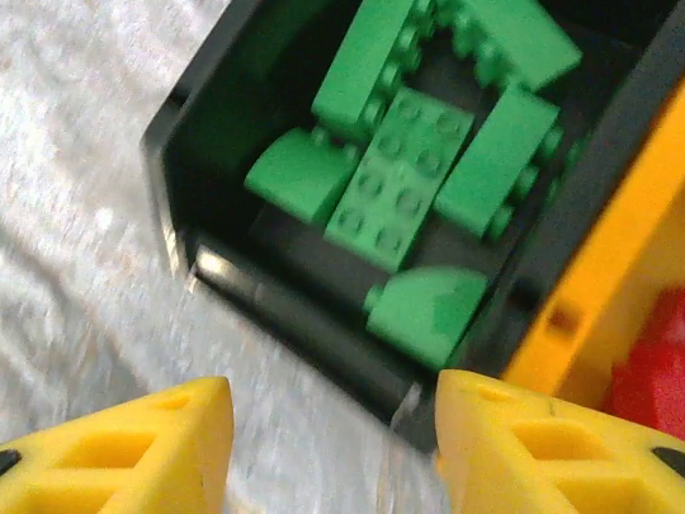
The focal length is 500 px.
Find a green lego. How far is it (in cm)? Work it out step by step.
Pixel: (382, 210)
Opposite edges: (360, 253), (436, 101)
Span in the image = sqrt((436 - 360)^2 + (253 - 101)^2) = 170 px
Real span ≈ 6.4 cm
Depth = focal length * real span / span in the image = 500 * 6.4 / 170 = 18.8 cm
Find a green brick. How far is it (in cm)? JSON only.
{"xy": [379, 47], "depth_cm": 18.5}
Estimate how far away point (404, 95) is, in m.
0.191
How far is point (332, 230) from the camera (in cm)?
18.8
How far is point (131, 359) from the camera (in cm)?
22.4
